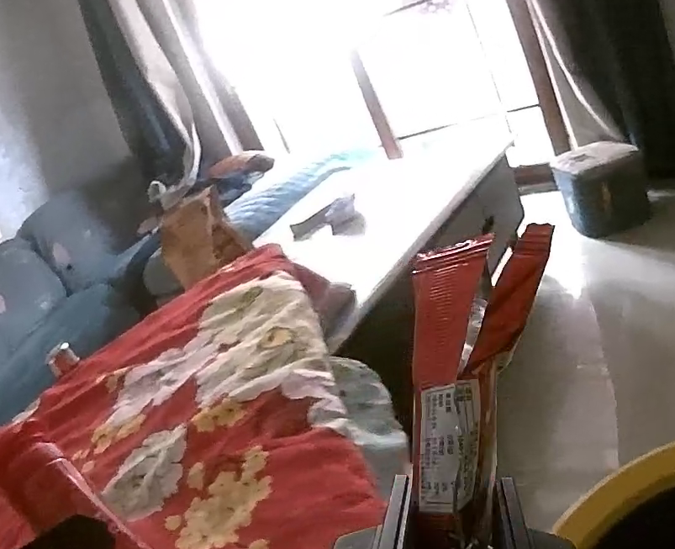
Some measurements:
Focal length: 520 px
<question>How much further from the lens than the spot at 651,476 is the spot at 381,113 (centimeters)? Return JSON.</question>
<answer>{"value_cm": 211}</answer>
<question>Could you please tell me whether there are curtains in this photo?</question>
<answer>Yes, there are.</answer>
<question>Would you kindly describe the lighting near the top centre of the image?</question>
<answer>Very bright and overexposed.</answer>
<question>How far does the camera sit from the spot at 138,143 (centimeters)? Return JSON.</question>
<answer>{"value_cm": 262}</answer>
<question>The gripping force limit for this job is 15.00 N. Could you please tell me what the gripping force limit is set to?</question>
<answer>The gripping force limit is 15.00 N.</answer>
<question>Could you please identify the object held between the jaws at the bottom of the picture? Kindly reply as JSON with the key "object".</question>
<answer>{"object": "torn red wrapper"}</answer>
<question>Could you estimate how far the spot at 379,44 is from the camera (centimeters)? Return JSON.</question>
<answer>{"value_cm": 227}</answer>
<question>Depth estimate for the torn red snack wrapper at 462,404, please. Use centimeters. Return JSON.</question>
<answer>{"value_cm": 10}</answer>
